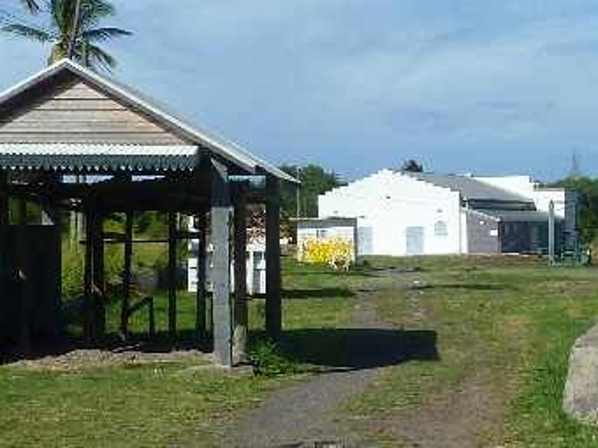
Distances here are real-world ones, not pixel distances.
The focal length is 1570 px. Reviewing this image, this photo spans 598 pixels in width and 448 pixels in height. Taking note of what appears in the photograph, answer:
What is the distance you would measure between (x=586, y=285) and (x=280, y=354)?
2104 cm

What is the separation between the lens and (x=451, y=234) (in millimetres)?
68677

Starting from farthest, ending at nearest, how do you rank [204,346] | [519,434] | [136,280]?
1. [136,280]
2. [204,346]
3. [519,434]

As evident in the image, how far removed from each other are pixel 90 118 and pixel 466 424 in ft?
21.4

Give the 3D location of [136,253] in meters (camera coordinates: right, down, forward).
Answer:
(-3.96, 0.73, 38.82)

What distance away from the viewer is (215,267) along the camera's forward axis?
15.9 meters

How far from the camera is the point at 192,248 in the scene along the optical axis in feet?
112

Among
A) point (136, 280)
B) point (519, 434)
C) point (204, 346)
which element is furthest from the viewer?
point (136, 280)

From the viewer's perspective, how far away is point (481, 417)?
1193cm

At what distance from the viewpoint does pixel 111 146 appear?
629 inches

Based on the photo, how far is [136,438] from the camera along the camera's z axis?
11.0 meters

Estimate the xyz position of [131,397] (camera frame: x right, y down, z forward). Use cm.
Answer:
(-141, 147, 1340)

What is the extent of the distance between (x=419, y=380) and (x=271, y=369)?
1.56m

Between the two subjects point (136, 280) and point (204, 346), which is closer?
point (204, 346)

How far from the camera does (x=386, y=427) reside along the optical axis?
11.4 m

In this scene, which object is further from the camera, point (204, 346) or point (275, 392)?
point (204, 346)

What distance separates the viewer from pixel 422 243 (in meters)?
70.8

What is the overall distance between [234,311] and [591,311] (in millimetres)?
10225

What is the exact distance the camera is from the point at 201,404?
1297cm

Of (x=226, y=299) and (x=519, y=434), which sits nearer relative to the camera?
(x=519, y=434)

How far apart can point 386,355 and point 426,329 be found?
14.2ft

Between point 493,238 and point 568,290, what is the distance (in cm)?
3395

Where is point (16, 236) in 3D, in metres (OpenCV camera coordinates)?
(-3.24, 0.14, 18.44)
